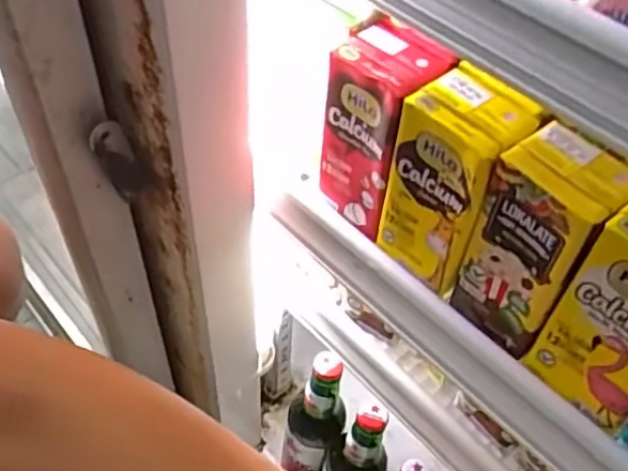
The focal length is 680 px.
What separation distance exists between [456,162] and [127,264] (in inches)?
10.10

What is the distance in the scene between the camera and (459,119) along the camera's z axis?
31.7 centimetres

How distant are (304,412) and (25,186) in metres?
0.785

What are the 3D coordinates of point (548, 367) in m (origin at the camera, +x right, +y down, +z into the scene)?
(0.114, 0.065, 0.347)

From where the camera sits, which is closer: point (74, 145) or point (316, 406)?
point (74, 145)

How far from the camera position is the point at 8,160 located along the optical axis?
116.1 cm

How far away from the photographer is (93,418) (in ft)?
0.959

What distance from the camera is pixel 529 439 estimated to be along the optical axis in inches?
14.20

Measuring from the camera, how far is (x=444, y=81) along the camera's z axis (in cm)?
33.2

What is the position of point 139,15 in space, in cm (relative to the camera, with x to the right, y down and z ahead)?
(-8.1, -10.3, 31.1)

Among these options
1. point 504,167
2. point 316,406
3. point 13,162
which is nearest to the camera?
point 504,167

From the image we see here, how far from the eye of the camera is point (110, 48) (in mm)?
353

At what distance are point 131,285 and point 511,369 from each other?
0.273 m

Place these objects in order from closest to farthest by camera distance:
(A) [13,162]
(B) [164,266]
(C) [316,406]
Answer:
(B) [164,266] → (C) [316,406] → (A) [13,162]

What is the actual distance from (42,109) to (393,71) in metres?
0.179

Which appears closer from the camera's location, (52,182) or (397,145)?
(397,145)

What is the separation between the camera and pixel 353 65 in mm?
340

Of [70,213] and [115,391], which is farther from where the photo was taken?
[70,213]

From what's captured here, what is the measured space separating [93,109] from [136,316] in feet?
0.660

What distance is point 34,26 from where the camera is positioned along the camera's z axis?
1.020ft

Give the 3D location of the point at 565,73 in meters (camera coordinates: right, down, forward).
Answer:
(0.087, -0.057, 0.248)

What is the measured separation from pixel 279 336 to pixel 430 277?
0.373 m

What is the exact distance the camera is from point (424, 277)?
1.265 ft
